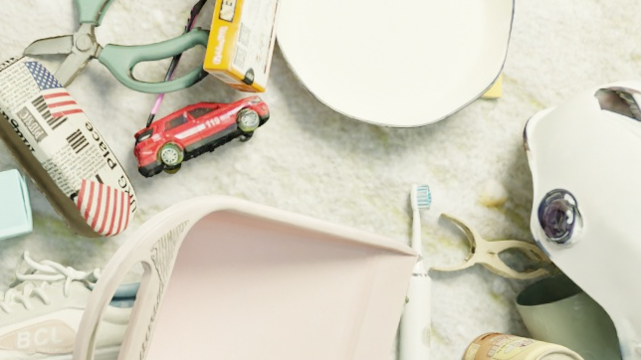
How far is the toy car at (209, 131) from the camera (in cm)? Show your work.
Edges: (135, 158), (265, 102)
Real span ≈ 11.8 cm
Apparent span = √((265 − 135)² + (158 − 102)²) = 142 px
Focal length ≈ 910 px
Distance = focal length × real span ÷ apparent span = 910 × 11.8 ÷ 142 = 75.6 cm
